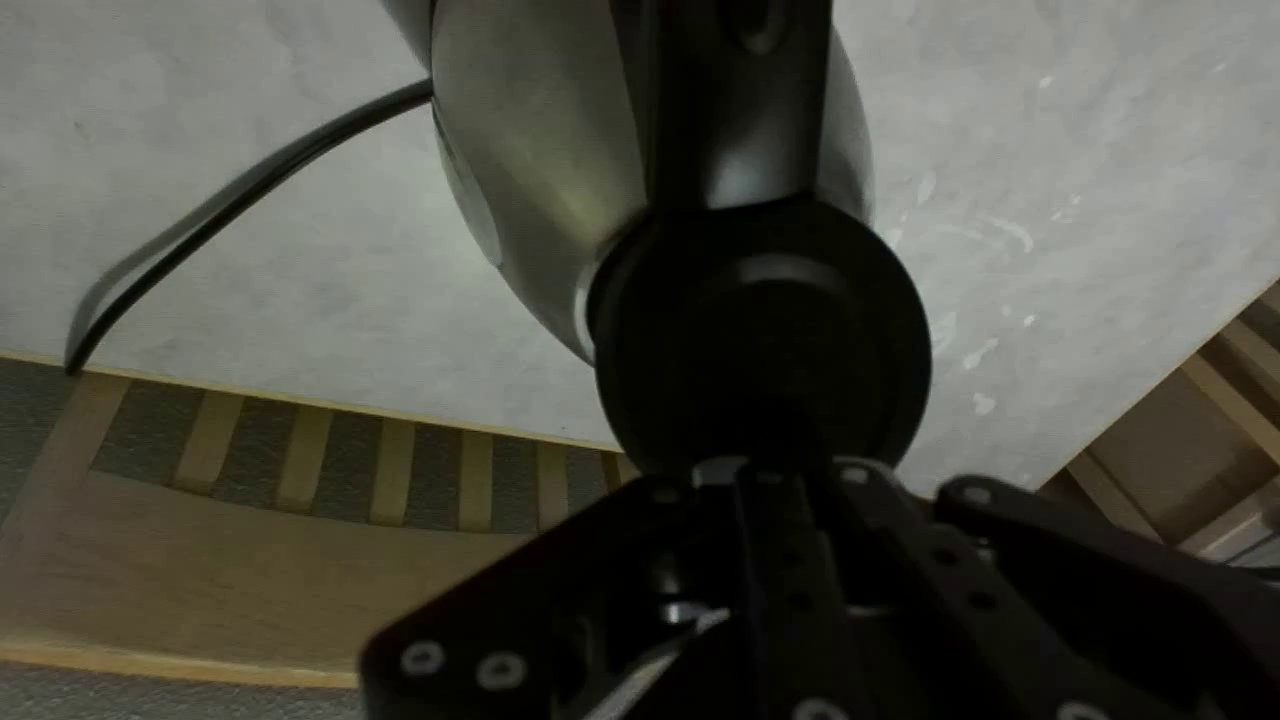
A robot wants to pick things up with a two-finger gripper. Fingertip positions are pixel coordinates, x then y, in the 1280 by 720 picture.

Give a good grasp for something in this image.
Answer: [[130, 248], [185, 281]]

